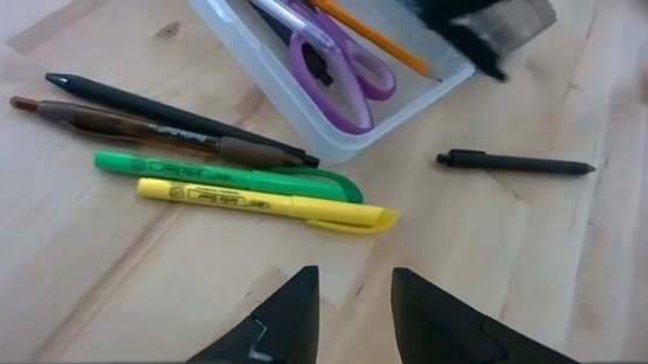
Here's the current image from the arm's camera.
the green pen near (x=224, y=177) side relative to gripper (left/right): left
the yellow pen near (x=259, y=204) L/R of the gripper: left
the green pen near (x=224, y=177) depth along approach from fingertips: 3.9 in
jaw tips to the yellow pen near (x=259, y=204) forward along the tool axis: 3.7 in
